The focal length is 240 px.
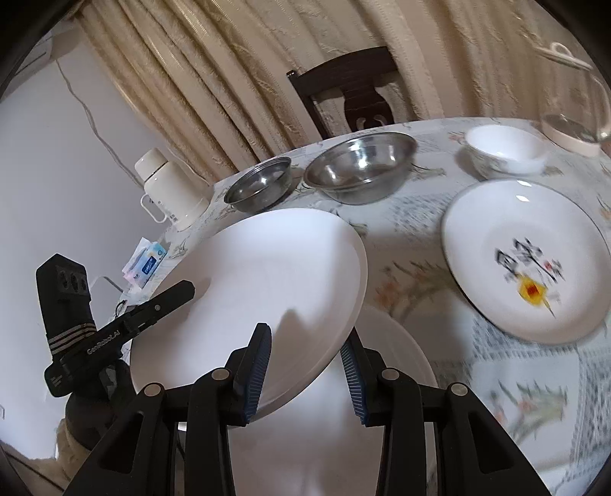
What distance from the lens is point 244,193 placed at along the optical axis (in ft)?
1.479

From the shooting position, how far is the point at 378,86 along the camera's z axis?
1.828ft

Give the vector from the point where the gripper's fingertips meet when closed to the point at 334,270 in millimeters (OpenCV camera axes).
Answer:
(16, -35, 19)

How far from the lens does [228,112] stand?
721mm

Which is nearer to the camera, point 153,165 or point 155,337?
point 155,337

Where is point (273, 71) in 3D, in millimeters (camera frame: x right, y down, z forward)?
(-118, -684, 596)

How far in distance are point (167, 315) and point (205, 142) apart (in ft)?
3.077

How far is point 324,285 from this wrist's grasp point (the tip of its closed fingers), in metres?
0.035

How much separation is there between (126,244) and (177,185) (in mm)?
690

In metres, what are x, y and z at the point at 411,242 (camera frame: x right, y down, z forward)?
(0.106, -0.027, 0.223)

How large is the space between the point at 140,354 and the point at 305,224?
0.180 metres

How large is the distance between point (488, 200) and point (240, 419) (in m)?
0.256

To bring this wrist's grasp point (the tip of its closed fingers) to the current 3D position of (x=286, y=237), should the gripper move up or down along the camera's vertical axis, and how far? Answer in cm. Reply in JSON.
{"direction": "up", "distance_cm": 6.2}

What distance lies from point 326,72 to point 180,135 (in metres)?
0.785

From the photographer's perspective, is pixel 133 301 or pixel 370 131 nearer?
pixel 370 131

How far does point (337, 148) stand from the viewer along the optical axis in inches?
13.48

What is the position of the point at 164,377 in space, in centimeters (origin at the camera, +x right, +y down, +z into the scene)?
(-11.5, 8.7, 14.9)

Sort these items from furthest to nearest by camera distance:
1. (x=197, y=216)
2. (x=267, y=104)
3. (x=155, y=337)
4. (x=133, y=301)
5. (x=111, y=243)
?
(x=111, y=243) → (x=267, y=104) → (x=197, y=216) → (x=133, y=301) → (x=155, y=337)

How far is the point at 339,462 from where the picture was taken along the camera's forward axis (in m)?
0.121

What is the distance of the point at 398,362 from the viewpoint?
131mm

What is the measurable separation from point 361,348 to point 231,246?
0.543 ft

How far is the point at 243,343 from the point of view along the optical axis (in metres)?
0.169

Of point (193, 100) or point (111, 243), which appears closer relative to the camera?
point (193, 100)

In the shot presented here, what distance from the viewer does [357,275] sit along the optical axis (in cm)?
12.5

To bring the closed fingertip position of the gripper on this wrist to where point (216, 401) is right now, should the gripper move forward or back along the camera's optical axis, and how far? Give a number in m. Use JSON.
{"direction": "back", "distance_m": 0.068}

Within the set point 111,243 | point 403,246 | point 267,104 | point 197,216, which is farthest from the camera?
point 111,243

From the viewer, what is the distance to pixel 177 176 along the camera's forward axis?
52.3 centimetres
